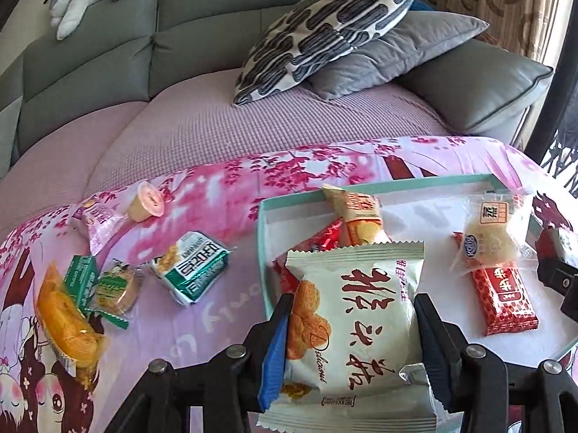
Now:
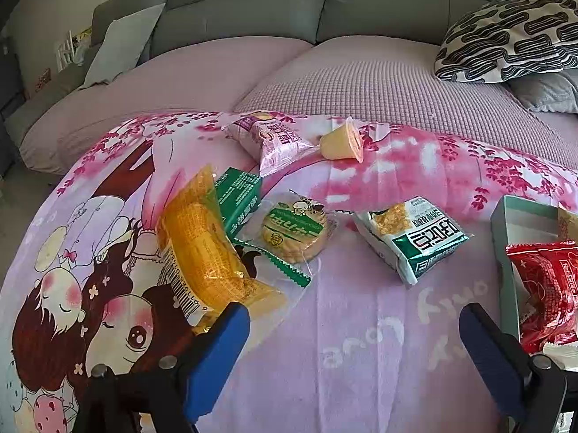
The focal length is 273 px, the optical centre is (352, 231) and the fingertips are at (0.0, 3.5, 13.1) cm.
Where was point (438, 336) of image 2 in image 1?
[222, 339]
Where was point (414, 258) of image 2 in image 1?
[181, 284]
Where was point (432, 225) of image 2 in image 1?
[197, 252]
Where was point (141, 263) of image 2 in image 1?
[44, 349]
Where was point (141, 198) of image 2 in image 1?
[31, 298]
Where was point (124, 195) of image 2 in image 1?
[21, 301]
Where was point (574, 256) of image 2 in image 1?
[337, 229]
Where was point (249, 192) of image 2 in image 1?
[86, 271]
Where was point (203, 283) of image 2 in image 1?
[67, 345]
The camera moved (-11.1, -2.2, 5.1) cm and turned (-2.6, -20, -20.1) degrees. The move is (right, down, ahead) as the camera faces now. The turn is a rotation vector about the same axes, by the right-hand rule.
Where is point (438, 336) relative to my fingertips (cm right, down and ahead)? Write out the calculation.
Same point in image 1: (222, 339)
Lens distortion: too large to triangulate
Depth ≈ 16.3 cm
Right of the camera ≈ 5.6 cm
Down from the camera ≈ 6.9 cm
Offset = (right, down, depth) - fingertips = (5.6, 6.9, 16.3) - (0.0, 3.5, 13.1) = (5.6, 3.4, 3.2) cm
Would closing now pinch that exact spot? no
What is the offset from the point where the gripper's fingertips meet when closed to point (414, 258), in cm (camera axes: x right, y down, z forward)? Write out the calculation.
Same point in image 1: (181, 284)
Lens distortion: too large to triangulate
Depth ≈ 16.9 cm
Right of the camera = (x - centre x) × depth / focal length = (414 - 352) × 16.9 / 273 = 3.8 cm
Down from the camera = (y - centre y) × depth / focal length = (258 - 231) × 16.9 / 273 = 1.7 cm
Offset = (right, down, depth) - fingertips = (3.8, 1.7, 16.9) - (0.0, 3.5, 13.1) = (3.8, -1.8, 3.8) cm
Would closing now pinch that exact spot? no
